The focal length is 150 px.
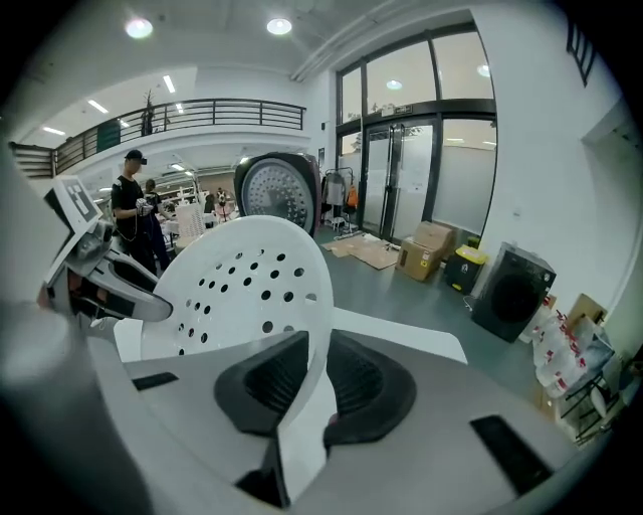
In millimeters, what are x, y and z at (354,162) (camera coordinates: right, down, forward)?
(829, -2211, 3281)

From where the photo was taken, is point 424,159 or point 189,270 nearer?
point 189,270

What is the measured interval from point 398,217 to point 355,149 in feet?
6.37

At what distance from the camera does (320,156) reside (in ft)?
12.14

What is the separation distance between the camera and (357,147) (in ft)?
10.09

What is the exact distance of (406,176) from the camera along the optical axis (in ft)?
7.84

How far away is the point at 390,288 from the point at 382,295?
19.6 centimetres

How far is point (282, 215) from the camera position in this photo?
38.2 centimetres

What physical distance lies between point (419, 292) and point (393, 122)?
3024mm

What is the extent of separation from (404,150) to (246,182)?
307.2cm

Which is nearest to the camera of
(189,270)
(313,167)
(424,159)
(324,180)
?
(189,270)

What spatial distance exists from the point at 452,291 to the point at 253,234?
7.996 ft

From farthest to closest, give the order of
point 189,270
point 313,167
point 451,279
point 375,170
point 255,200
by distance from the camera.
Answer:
point 375,170
point 451,279
point 255,200
point 313,167
point 189,270

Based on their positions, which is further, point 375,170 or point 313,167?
point 375,170

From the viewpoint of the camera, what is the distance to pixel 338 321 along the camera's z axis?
46.5cm

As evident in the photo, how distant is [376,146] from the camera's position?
267.5cm

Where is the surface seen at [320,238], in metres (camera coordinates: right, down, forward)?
(0.029, -0.336, 3.269)

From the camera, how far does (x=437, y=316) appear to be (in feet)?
4.34

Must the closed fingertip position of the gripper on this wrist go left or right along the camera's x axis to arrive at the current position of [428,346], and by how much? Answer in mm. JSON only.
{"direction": "right", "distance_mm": 331}

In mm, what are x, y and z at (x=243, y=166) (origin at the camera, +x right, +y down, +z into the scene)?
(-197, -228, 338)

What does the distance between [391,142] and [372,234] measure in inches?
78.99

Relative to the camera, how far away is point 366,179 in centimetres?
315.7

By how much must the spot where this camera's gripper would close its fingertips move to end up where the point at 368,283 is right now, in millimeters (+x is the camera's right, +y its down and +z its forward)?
(634, 318, 1784)

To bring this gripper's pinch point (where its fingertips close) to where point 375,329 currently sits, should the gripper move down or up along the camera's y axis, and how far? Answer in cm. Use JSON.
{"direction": "down", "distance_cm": 18.2}

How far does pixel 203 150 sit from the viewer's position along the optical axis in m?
2.98

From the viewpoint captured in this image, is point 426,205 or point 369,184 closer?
point 426,205

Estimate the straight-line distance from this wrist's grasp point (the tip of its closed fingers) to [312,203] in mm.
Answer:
267
